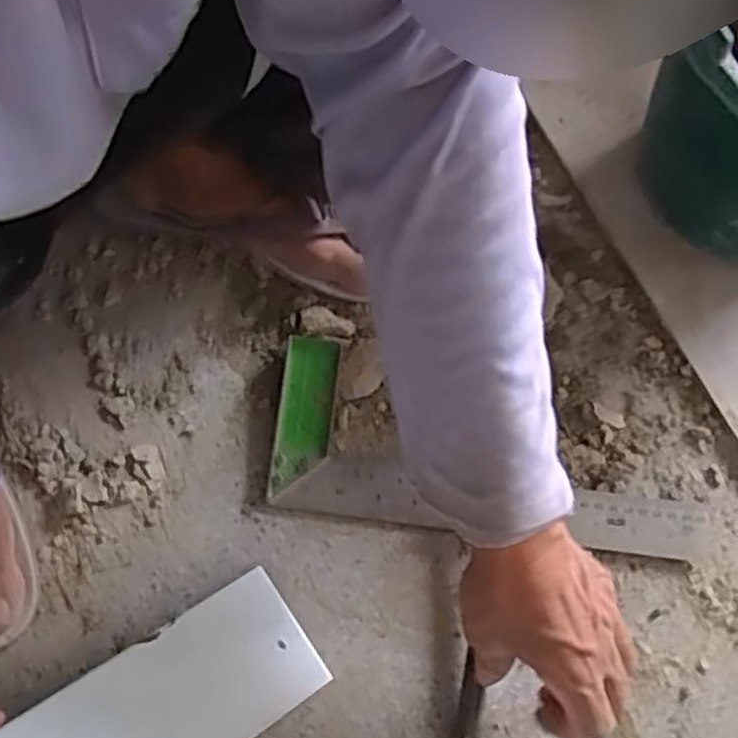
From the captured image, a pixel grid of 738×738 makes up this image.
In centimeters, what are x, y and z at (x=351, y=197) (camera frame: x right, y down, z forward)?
(-1.0, -7.8, 36.2)

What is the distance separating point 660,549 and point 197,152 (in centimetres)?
41.2

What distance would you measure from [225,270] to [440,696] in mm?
345

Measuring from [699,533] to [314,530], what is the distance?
0.265 metres

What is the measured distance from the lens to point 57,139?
0.279m

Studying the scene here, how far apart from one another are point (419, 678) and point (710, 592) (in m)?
0.208

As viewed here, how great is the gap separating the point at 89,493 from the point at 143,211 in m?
0.225

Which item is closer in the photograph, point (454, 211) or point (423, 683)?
point (454, 211)

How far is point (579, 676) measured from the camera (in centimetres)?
39.2

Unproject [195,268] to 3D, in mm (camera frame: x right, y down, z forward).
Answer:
(-136, -76, 591)

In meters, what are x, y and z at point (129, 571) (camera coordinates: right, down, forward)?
(-0.161, 0.136, 0.491)

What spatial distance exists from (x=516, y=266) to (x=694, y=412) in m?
0.298

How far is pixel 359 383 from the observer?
551 millimetres

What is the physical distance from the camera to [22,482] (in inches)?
19.81

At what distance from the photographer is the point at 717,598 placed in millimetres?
527

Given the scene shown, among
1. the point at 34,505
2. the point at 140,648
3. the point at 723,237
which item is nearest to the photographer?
the point at 140,648

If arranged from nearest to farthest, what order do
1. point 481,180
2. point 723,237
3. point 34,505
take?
point 481,180
point 34,505
point 723,237

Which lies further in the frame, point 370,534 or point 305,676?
point 370,534

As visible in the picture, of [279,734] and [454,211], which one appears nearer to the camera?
[454,211]

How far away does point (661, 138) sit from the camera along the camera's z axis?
596 mm

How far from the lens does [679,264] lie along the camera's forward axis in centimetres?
62.7

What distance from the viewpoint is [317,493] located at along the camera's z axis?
1.723 ft

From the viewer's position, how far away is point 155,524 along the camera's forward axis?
0.505 m
